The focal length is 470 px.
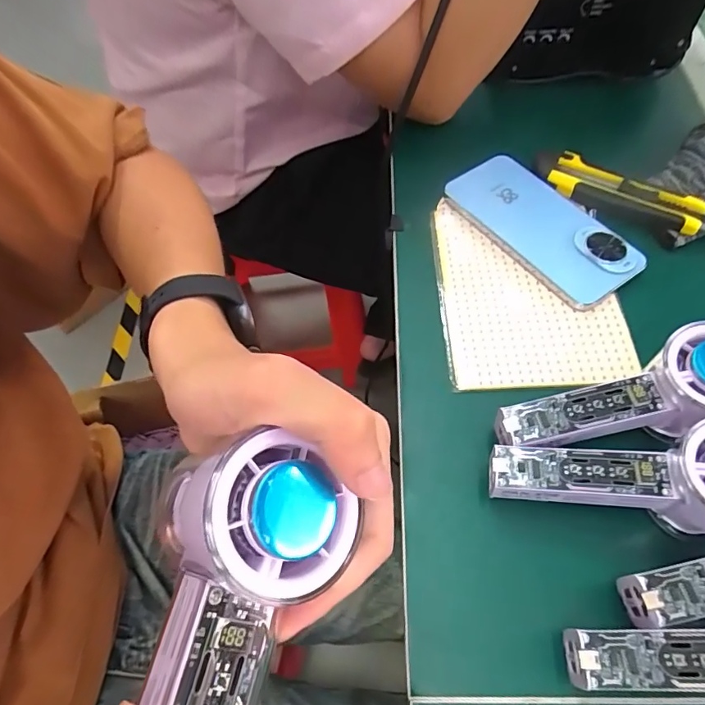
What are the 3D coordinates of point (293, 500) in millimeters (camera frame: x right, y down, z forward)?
(-19, 49, 151)

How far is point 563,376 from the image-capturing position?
1.059 ft

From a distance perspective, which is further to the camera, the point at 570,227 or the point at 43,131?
the point at 570,227

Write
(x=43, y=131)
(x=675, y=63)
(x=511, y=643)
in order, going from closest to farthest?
(x=511, y=643) < (x=43, y=131) < (x=675, y=63)

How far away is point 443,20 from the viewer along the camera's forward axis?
1.257 ft

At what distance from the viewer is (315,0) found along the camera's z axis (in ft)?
1.233

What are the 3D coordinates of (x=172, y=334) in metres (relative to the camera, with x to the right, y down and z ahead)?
(-0.077, -0.006, 0.209)

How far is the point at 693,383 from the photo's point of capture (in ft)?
0.845

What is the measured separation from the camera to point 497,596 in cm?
25.4

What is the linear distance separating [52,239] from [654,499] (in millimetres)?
383

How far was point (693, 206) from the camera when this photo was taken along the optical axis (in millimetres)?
376

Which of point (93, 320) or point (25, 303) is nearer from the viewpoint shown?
point (25, 303)

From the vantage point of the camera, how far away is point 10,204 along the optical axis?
281mm

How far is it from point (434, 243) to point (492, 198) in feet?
0.205

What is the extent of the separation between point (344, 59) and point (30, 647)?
507 mm

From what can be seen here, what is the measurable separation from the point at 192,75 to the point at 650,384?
1.749 ft

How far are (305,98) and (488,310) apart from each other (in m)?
0.372

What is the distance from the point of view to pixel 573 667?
0.225 meters

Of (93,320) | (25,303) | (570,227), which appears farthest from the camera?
(93,320)

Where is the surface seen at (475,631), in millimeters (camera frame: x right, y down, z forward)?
(67, 153, 244)

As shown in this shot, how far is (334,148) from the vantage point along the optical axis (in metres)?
0.637

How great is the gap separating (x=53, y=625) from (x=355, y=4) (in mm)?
512
